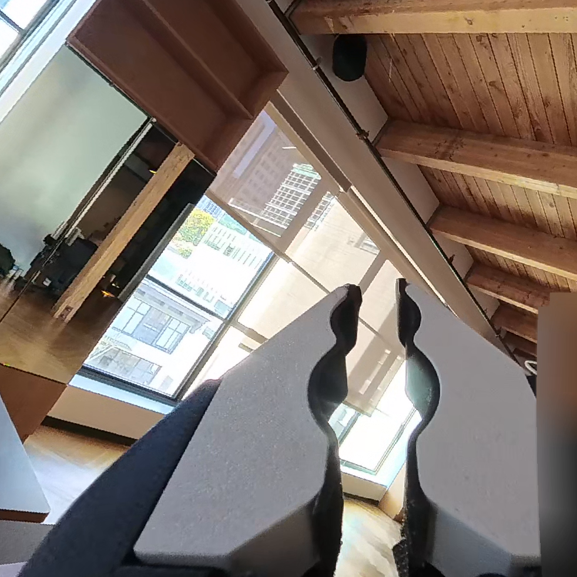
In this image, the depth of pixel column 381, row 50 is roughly 3.52 meters.
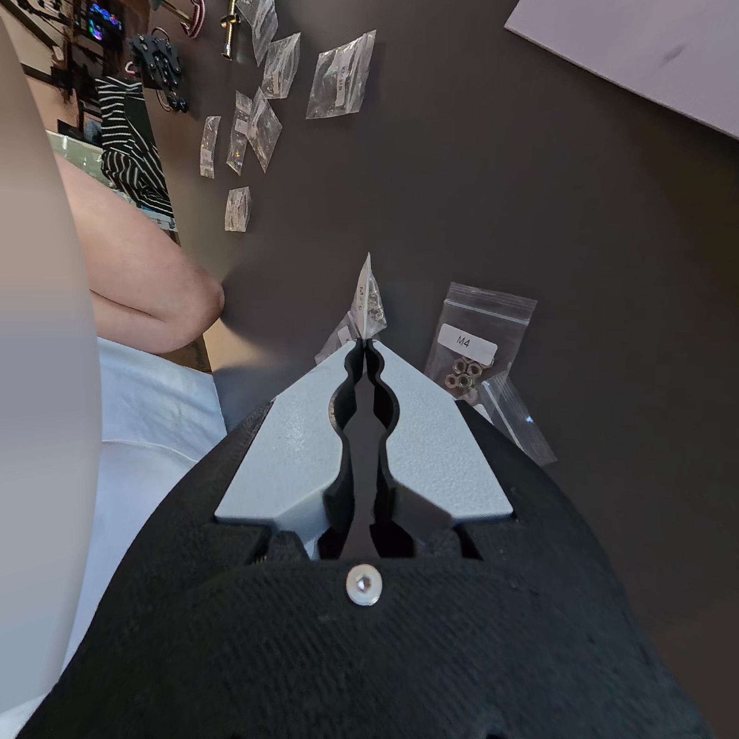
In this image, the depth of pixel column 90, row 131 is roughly 4.35 meters.
